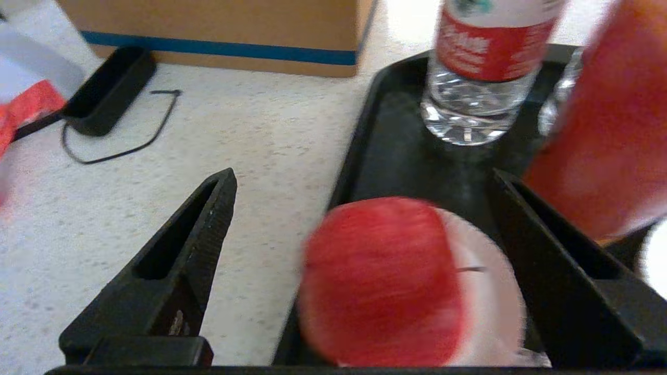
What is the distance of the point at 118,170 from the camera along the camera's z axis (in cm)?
27.4

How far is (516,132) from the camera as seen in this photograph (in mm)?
253

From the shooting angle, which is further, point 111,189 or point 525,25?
point 111,189

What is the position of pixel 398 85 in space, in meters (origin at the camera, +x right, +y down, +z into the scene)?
(0.054, -0.088, 0.289)

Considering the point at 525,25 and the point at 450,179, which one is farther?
the point at 450,179

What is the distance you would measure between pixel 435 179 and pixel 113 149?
0.27 m

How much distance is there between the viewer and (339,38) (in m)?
0.28

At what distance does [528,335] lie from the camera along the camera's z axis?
175 mm

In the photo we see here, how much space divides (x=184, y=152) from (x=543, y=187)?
26.1cm

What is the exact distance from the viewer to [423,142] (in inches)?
10.03

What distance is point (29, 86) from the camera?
11.61 inches

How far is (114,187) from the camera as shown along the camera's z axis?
26.5cm

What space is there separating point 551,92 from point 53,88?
17.16 inches

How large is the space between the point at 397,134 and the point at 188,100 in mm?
198

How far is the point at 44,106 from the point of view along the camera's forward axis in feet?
0.98

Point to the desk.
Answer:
(249, 151)

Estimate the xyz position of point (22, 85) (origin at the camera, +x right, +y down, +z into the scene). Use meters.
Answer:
(-0.276, -0.091, 0.292)
